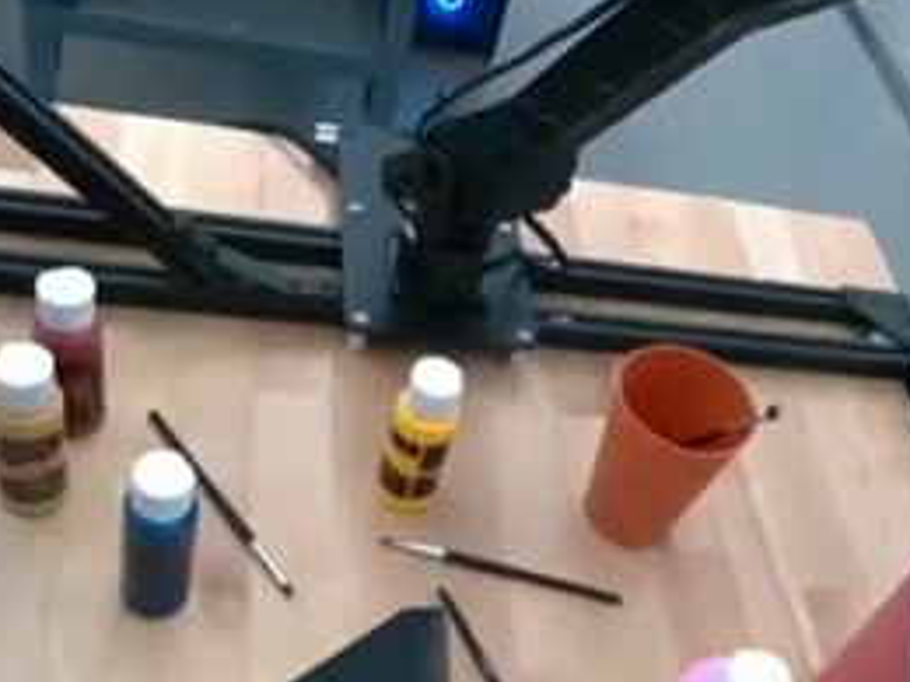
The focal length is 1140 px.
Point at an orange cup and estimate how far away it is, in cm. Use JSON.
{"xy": [677, 389], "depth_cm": 66.3}
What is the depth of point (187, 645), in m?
0.566
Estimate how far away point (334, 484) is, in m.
0.654
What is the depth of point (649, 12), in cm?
51.9
